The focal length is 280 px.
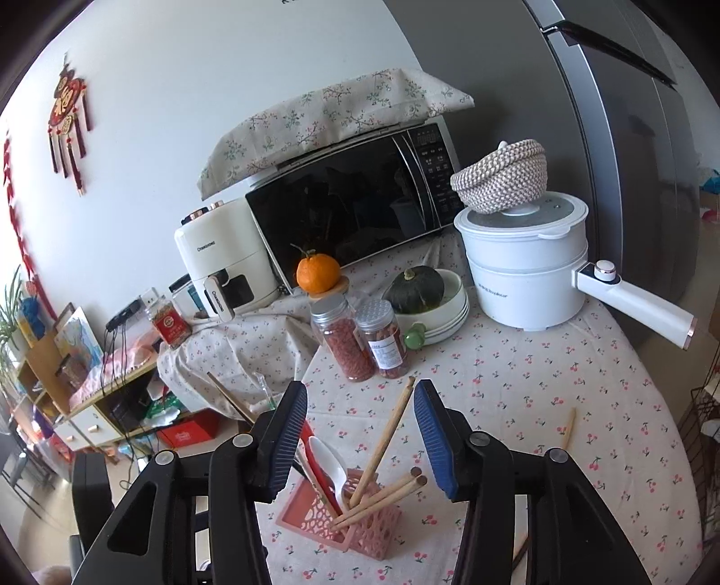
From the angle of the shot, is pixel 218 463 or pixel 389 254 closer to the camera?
pixel 218 463

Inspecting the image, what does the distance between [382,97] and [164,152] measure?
777 mm

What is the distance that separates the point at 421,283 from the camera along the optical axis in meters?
0.46

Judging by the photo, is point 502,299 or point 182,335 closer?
point 502,299

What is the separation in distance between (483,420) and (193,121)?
112.4 cm

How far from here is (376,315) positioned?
1.294ft

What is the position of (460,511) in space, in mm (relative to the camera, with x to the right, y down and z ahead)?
(104, 206, 227)

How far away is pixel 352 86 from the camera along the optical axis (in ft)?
1.35

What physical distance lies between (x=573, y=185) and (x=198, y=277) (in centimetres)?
89.3

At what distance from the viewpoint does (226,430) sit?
3.055 ft

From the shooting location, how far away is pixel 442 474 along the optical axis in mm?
73

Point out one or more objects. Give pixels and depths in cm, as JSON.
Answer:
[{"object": "basket", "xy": [375, 534], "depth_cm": 20.5}]

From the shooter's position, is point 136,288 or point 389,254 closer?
point 389,254

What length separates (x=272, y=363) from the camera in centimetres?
68.7

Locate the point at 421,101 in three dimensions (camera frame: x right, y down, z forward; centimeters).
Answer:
(12.3, -44.3, 43.4)

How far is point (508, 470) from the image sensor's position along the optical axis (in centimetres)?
6.1

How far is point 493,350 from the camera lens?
15.89 inches

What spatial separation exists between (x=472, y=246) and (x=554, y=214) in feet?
0.48
